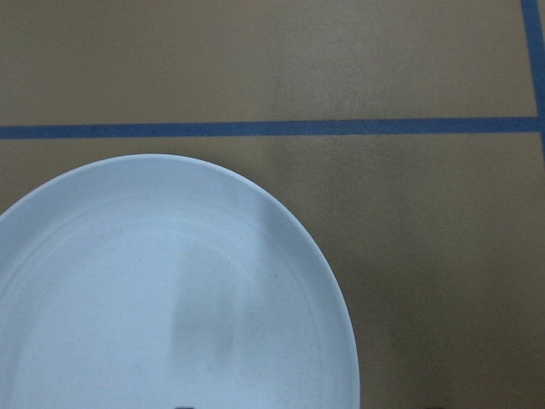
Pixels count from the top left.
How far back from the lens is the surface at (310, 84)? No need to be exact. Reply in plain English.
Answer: Seen from the camera, the surface at (310, 84) lies at a depth of 252 millimeters.
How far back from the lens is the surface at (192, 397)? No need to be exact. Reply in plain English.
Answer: Seen from the camera, the surface at (192, 397) lies at a depth of 204 millimeters.
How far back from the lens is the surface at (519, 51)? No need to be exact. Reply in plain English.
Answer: Seen from the camera, the surface at (519, 51) lies at a depth of 240 millimeters.
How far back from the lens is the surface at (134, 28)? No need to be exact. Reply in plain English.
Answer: Seen from the camera, the surface at (134, 28) lies at a depth of 283 millimeters.
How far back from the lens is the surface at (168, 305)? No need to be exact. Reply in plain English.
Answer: Seen from the camera, the surface at (168, 305) lies at a depth of 218 millimeters.
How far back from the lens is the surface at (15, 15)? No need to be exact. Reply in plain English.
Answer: Seen from the camera, the surface at (15, 15) lies at a depth of 302 millimeters.
